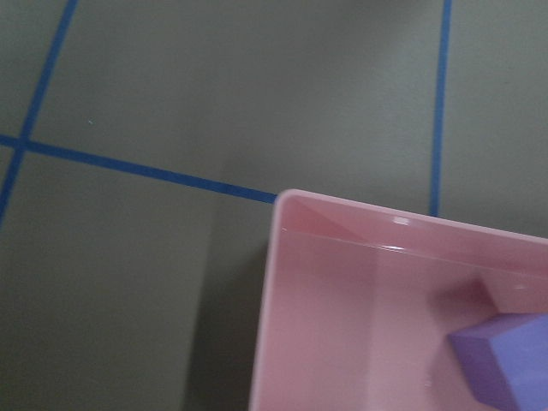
dist pixel x=110, y=188 to pixel x=384, y=396? [mm] A rough figure will do.

313

Which one is closer up, pixel x=315, y=175 or pixel x=535, y=320?

pixel x=535, y=320

How far apart are pixel x=315, y=175 and pixel x=535, y=320 in real space, point to point? [mm] A rough figure will do.

218

Not the pixel distance, the real one: how far is pixel x=78, y=384 from pixel x=285, y=396? [mm] A rough figure will do.

180

What distance is pixel x=384, y=396 from the camera at? [mm] A rough figure will do.

346

